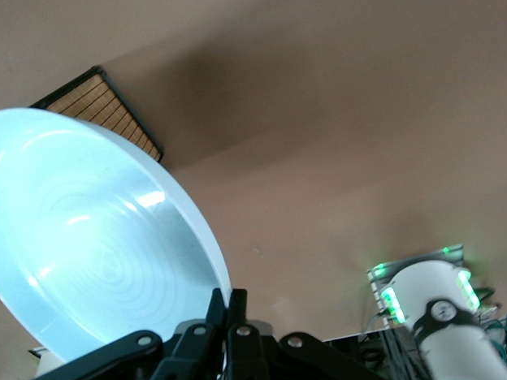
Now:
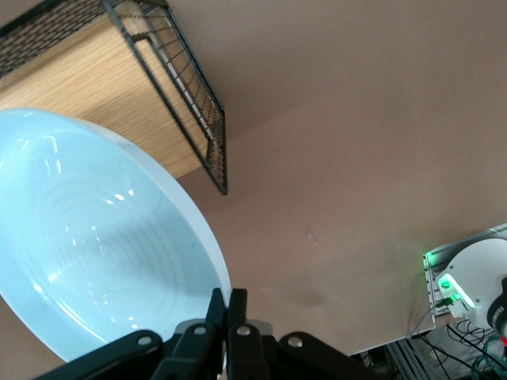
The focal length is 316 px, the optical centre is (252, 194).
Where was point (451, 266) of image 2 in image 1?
[393, 281]
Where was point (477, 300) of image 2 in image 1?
[407, 316]
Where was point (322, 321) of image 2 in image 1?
[279, 316]
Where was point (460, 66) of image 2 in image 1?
[384, 114]
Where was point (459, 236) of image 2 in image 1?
[403, 255]
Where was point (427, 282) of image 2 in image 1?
[375, 291]
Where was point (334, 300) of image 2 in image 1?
[287, 300]
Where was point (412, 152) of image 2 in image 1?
[345, 185]
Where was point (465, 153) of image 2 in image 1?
[400, 187]
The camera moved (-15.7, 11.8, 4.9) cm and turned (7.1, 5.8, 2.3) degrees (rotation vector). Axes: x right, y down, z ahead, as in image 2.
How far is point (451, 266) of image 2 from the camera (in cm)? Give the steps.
In image 1: (393, 281)
Lens distortion: small
With the camera's turn undone = (393, 281) rotated by (-7.1, -5.8, -2.3) degrees = (365, 315)
Shift in x = 365 - 451 = -86 px
Pixels from centre = 365 - 252 = 113 px
Depth = (focal length * move right - pixels from centre * move ahead) / shift = (316 * (-15.7) - 113 * 4.9) / (-86) = (-4961.2 - 553.7) / (-86) = -5514.9 / (-86) = 64.1 cm
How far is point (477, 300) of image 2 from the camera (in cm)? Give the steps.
In image 1: (407, 316)
Lens distortion: small
With the camera's turn undone = (407, 316) rotated by (-7.1, -5.8, -2.3) degrees = (382, 351)
Shift in x = 382 - 477 = -95 px
Pixels from centre = 382 - 252 = 130 px
Depth = (focal length * move right - pixels from centre * move ahead) / shift = (316 * (-15.7) - 130 * 4.9) / (-95) = (-4961.2 - 637) / (-95) = -5598.2 / (-95) = 58.9 cm
